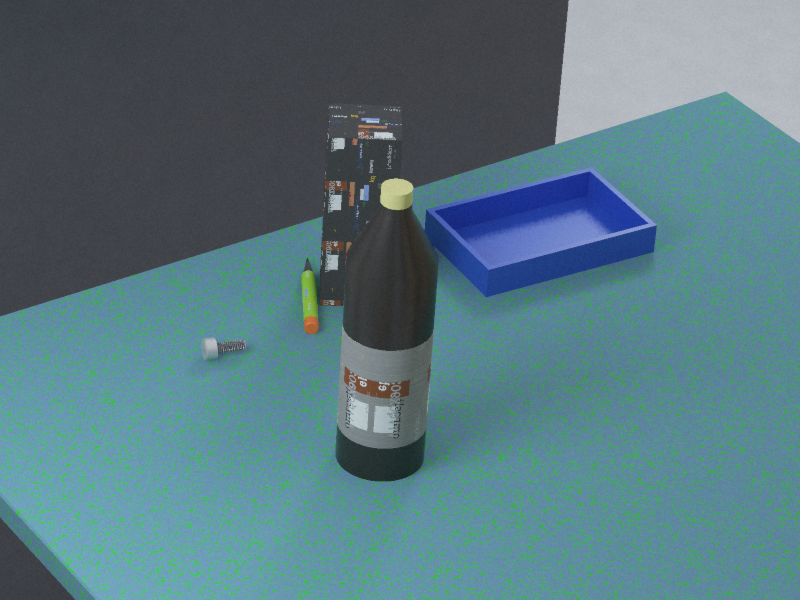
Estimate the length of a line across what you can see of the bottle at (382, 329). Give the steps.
Real size ≈ 8.7 cm
Opposite edges: (342, 327), (433, 333)
Size in the image = √((433 - 342)² + (333 - 327)²) = 91 px
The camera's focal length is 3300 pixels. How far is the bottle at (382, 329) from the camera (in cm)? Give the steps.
Depth = focal length · real size / size in the image = 3300 · 8.7 / 91 = 315.5 cm
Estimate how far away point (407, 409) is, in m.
3.188
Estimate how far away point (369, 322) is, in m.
3.131
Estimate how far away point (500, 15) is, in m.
4.098
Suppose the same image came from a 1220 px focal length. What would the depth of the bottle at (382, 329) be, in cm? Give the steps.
Depth = focal length · real size / size in the image = 1220 · 8.7 / 91 = 116.6 cm
